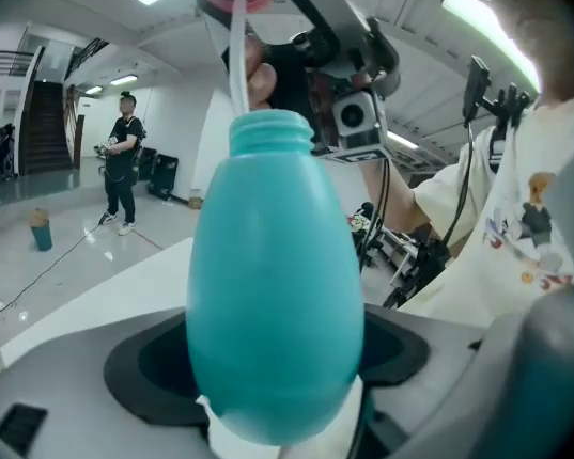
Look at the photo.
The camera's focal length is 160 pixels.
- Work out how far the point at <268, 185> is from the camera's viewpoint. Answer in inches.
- ~3.4 in.
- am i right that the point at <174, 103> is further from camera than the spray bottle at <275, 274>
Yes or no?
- Yes.
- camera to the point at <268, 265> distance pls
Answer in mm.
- ~81 mm.
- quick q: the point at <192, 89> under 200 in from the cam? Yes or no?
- Yes.
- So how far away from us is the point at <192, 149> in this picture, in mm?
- ~2653 mm.
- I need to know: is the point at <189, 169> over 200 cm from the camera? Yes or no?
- Yes.
